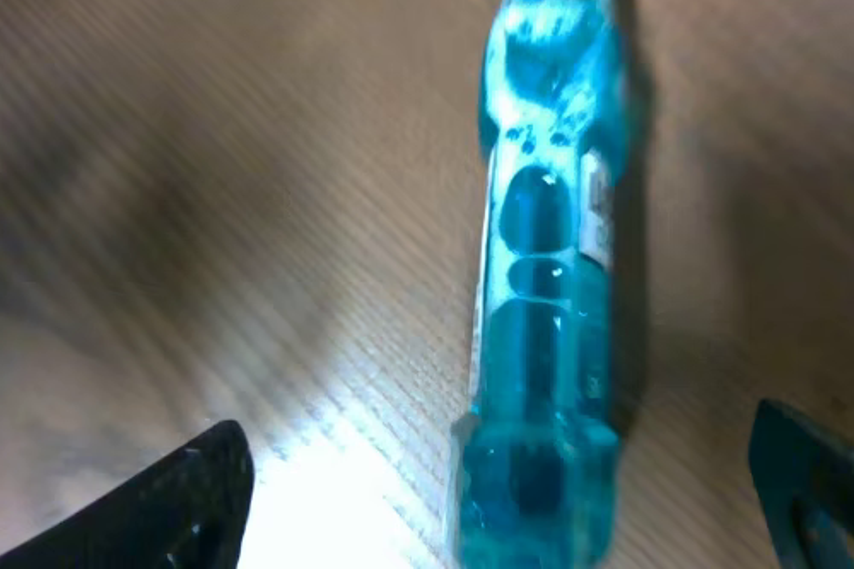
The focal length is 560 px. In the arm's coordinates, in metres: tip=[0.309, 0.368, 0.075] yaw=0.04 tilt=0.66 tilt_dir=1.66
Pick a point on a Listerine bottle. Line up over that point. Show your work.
Listerine bottle: at (535, 439)
Where the gripper would land: (487, 459)
Gap right in the image ≈ 0.009 m
Gap up in the image ≈ 0.004 m
Image right, in the arm's axes = (cos(yaw), sin(yaw)) = (cos(0.04), sin(0.04)) = (0.999, 0.040)
Image up, in the arm's axes = (-sin(yaw), cos(yaw)) = (-0.040, 0.999)
Move = gap right * image right + gap up * image up = 0.009 * (0.999, 0.040) + 0.004 * (-0.040, 0.999) = (0.009, 0.004) m
Target = tip + move = (0.309, 0.368) + (0.009, 0.004) = (0.318, 0.372) m
Distance to move = sqrt(0.009^2 + 0.004^2) = 0.010 m
Already lined up (within 0.02 m)? 0.010 < 0.02, so yes
